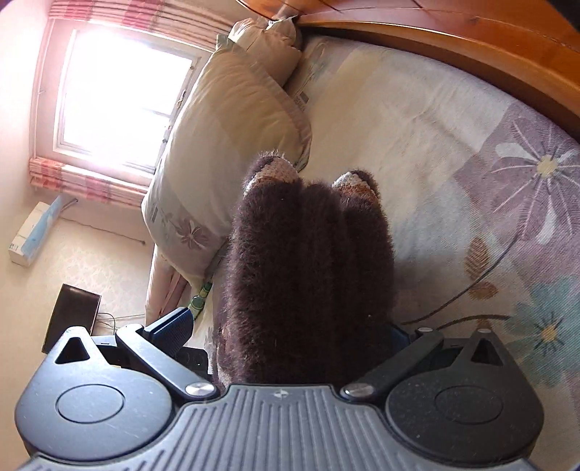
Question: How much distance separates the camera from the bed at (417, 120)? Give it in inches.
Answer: 9.6 in.

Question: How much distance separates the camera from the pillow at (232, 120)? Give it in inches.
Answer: 18.8 in.

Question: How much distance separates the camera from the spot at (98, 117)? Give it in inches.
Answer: 81.6 in.

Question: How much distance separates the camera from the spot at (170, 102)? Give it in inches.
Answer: 85.4 in.

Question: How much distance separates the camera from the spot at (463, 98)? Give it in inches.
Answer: 7.3 in.

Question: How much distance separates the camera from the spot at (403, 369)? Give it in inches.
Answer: 2.6 in.

